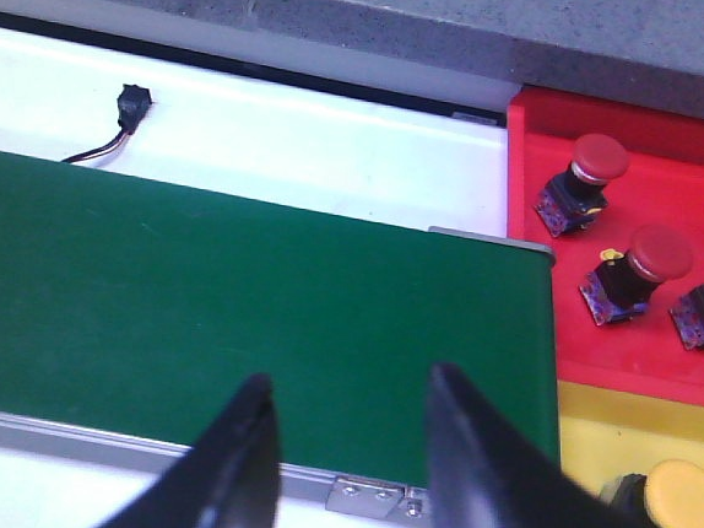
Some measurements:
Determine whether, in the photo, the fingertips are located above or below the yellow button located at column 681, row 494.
above
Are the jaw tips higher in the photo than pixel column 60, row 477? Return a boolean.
true
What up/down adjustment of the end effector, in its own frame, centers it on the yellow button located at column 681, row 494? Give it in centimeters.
down: 13.8
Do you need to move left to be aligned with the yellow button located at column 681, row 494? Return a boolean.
false
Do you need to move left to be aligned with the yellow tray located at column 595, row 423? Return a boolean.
false
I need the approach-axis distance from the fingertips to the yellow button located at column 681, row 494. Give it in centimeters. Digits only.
13.2
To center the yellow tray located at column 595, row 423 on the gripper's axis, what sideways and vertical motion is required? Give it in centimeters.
right: 15.2 / down: 16.4
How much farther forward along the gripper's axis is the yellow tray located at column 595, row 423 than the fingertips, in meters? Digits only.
0.221
